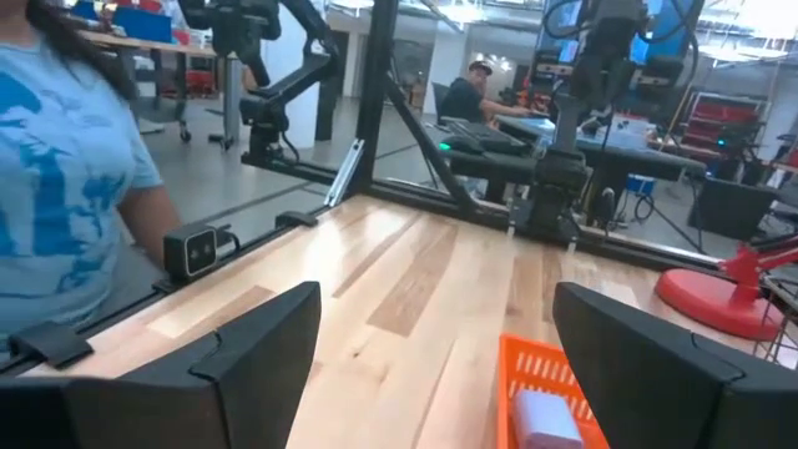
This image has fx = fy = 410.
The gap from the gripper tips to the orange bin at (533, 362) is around 248 mm.
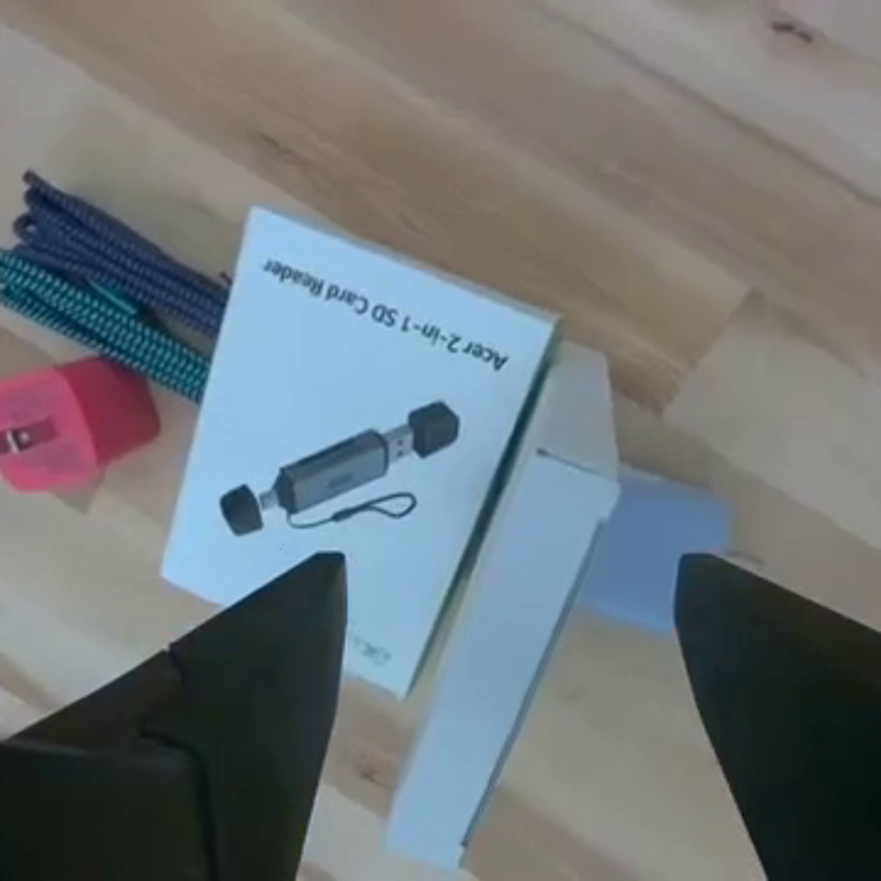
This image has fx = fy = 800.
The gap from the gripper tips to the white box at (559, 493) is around 19 mm.
